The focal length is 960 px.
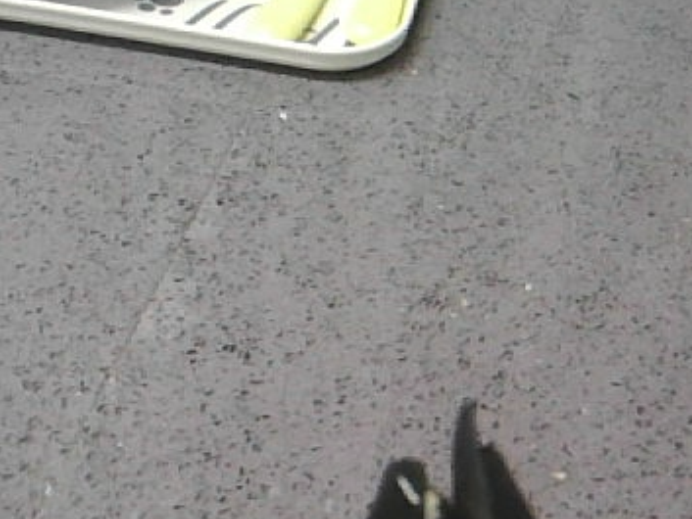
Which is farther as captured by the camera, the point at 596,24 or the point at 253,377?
the point at 596,24

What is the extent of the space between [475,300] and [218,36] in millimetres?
156

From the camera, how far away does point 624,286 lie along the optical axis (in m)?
0.308

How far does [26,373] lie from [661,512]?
0.580 ft

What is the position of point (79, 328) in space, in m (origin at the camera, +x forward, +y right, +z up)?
(0.290, -0.077, -0.020)

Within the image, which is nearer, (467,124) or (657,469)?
(657,469)

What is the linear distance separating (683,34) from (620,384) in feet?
0.700

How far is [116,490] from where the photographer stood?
251mm

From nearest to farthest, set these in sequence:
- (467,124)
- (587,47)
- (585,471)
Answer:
(585,471) < (467,124) < (587,47)

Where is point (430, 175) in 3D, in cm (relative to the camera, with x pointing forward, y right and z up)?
(34.7, 3.0, 3.0)

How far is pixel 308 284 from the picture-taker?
30.5cm

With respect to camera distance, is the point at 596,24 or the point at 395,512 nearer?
the point at 395,512

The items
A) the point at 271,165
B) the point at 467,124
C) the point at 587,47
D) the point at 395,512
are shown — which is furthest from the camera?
the point at 587,47

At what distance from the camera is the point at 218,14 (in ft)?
1.362

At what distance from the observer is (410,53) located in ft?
1.330

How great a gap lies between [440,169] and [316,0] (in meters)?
0.116

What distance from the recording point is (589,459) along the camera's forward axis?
26.0 cm

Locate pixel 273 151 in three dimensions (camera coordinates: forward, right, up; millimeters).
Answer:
(352, -26, 39)

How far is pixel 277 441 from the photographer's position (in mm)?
263

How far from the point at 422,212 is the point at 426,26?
0.125m

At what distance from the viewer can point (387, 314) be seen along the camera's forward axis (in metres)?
0.296

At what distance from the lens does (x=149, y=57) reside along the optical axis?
1.292ft

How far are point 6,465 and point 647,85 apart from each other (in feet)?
0.926
